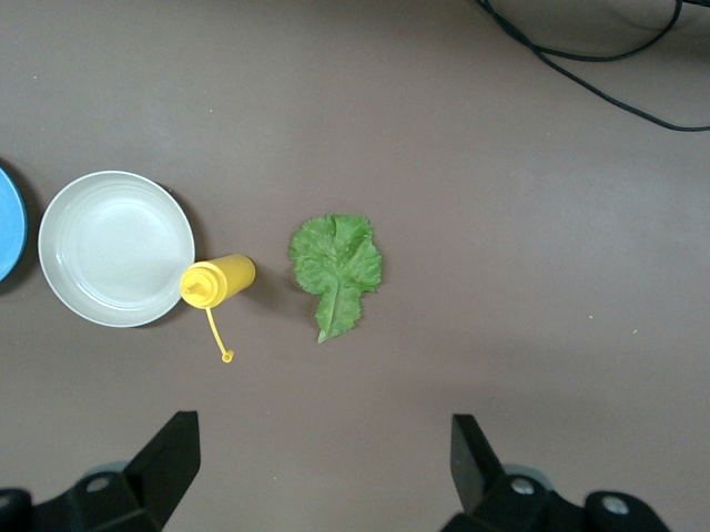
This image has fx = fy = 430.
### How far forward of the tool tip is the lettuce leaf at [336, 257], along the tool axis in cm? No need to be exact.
40

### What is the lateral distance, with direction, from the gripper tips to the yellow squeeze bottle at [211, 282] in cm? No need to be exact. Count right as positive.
-13

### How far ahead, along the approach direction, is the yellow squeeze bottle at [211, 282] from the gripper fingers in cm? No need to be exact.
26

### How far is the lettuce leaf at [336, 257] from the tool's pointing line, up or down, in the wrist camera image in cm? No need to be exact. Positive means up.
+3

